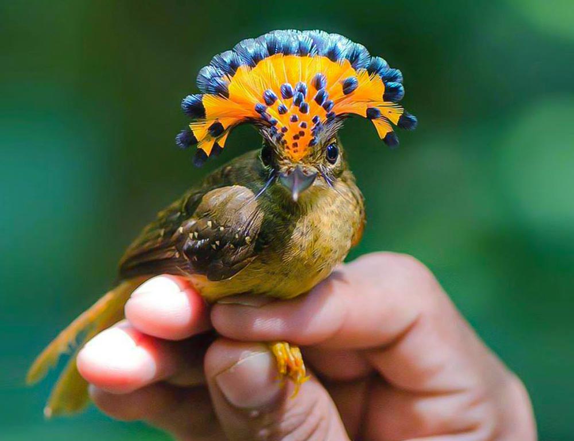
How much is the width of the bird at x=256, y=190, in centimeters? Best guess: 5.4 cm.
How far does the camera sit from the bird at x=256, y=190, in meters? 0.243 m from the camera.
